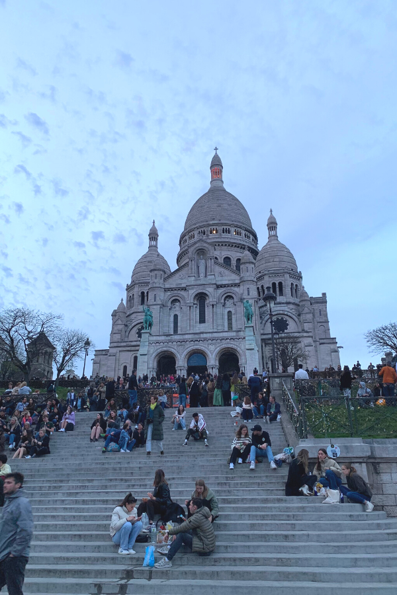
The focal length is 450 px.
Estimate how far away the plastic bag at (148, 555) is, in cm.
715.2
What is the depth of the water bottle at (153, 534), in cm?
797.3
